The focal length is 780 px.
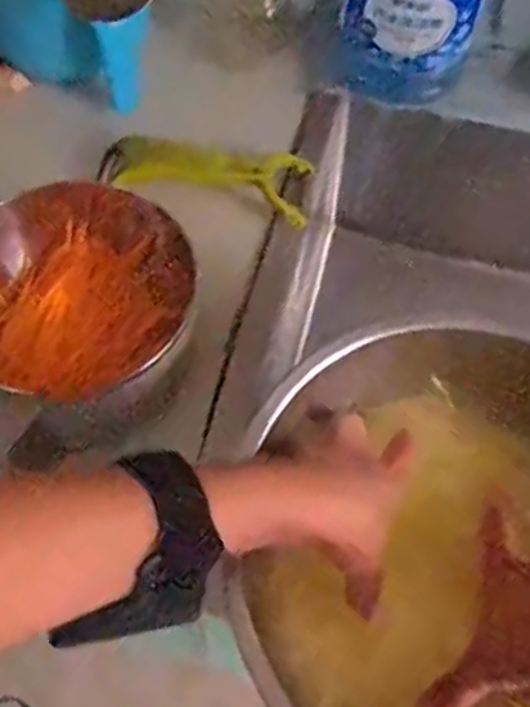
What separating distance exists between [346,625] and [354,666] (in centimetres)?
2.1

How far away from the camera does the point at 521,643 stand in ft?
1.43

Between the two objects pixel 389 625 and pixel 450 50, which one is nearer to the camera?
pixel 389 625

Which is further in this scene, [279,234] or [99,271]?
[279,234]

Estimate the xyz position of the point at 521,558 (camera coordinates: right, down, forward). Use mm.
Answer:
(146, 115, 460)

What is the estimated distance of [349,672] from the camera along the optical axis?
1.461ft

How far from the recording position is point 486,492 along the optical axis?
1.585 feet

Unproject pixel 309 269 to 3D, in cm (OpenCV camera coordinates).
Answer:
(4.6, -8.9, 80.4)

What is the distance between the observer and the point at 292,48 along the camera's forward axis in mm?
673

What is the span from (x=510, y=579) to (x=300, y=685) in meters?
0.13

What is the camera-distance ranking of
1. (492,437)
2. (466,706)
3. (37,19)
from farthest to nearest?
1. (37,19)
2. (492,437)
3. (466,706)

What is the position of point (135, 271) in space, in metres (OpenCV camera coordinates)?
(-0.090, -0.057, 0.535)

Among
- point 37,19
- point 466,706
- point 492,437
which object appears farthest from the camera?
point 37,19

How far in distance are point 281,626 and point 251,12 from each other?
0.49 meters

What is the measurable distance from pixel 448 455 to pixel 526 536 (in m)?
0.06

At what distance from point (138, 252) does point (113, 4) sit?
23.7 cm

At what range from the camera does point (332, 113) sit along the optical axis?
698 mm

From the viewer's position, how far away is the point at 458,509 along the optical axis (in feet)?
1.58

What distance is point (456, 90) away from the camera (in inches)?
27.30

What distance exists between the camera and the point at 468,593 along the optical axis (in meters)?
0.46

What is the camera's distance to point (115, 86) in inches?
26.53

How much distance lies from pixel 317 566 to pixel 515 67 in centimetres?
47.5

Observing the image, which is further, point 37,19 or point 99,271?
point 37,19
